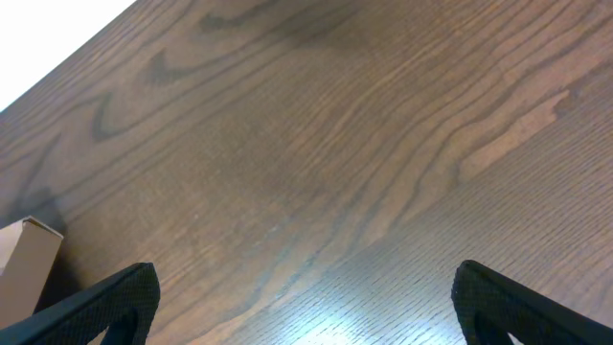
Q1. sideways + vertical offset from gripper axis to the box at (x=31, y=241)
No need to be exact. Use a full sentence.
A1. The alignment correction needed for the box at (x=31, y=241) in the gripper's frame is 27 centimeters to the left and 11 centimeters down.

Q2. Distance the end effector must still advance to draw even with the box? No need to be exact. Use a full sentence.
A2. Along the gripper's pointing direction, the box lies ahead of the fingertips by 17 centimeters.

